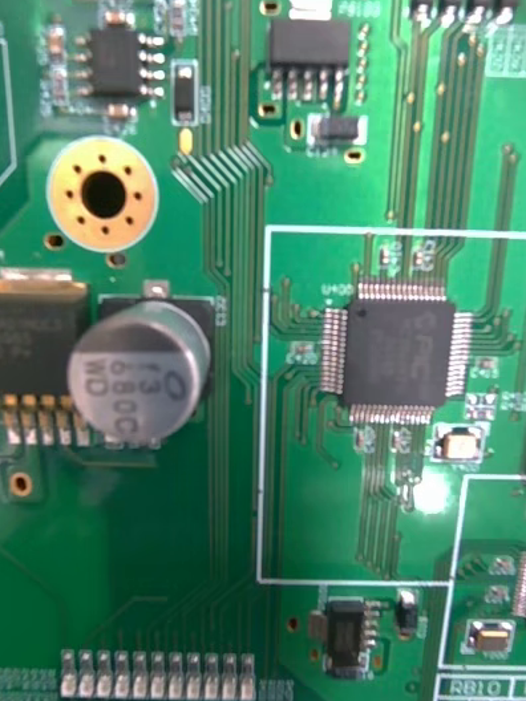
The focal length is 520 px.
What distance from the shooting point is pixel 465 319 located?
1.88 inches

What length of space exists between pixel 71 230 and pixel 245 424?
2.4 centimetres

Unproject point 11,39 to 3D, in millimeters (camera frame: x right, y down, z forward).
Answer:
(-21, -25, 43)

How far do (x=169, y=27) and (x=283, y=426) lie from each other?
0.036 meters

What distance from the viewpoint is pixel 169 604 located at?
0.179 ft

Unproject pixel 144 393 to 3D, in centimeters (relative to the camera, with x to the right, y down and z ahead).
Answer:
(-0.9, 0.3, 3.9)

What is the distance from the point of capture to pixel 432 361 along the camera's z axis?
48 millimetres

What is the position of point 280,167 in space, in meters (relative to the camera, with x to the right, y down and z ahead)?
(0.002, -0.016, 0.045)

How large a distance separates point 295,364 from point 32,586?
37mm

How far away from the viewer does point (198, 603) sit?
54 millimetres

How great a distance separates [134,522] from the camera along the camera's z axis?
5.2 cm

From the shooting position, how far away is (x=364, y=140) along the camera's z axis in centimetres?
4.5

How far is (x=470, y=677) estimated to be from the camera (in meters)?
0.056

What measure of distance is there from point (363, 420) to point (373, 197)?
2.0cm

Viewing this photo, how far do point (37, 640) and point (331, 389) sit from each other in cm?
4.2

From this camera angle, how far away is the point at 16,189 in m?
0.046

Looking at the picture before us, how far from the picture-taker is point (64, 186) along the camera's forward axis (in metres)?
0.045

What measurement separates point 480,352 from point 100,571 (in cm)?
4.4
